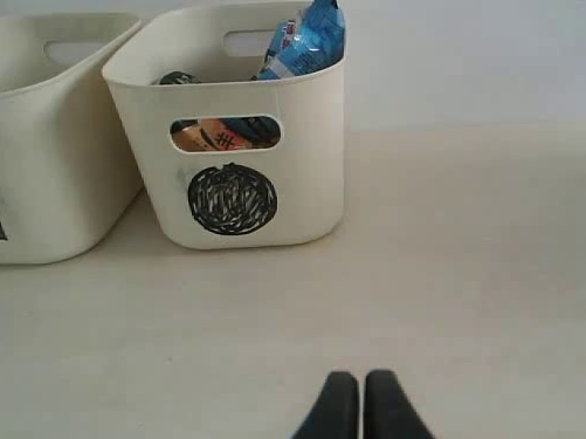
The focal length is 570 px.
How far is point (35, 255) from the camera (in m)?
0.47
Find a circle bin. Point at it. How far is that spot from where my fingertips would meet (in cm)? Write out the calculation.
Where the fingertips would meet: at (365, 409), depth ≈ 12.0 cm
Circle bin: at (295, 178), depth ≈ 44.7 cm
Ahead = object depth − fingertip depth = 44.7 − 12.0 = 32.7 cm
Right of the fingertips ≈ -5.6 cm
Down from the fingertips ≈ -9.2 cm
Distance = √(ahead² + right² + down²) = √(32.7² + (-5.6)² + (-9.2)²) = 34.4 cm
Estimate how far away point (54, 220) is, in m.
0.45
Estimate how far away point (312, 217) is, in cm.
47.6
